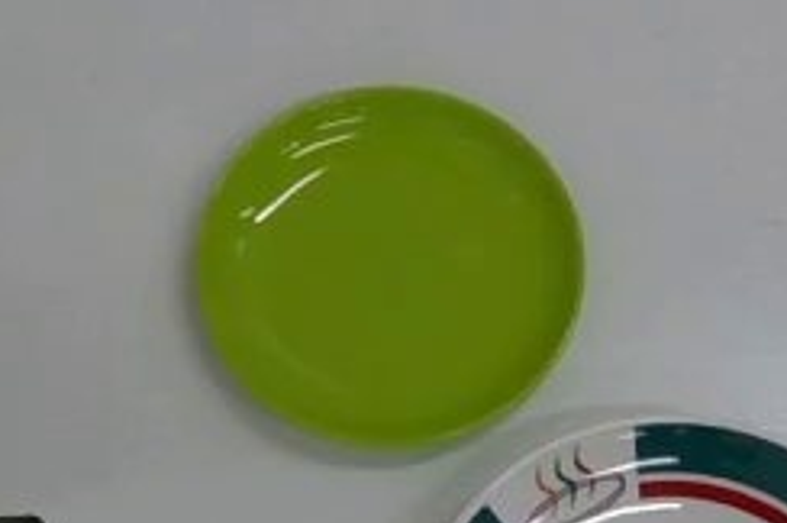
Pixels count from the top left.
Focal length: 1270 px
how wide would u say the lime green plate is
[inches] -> Close to 6.0 in.
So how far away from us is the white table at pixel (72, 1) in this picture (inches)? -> Depth: 21.1 in.
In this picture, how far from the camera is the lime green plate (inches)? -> The depth is 19.8 in.
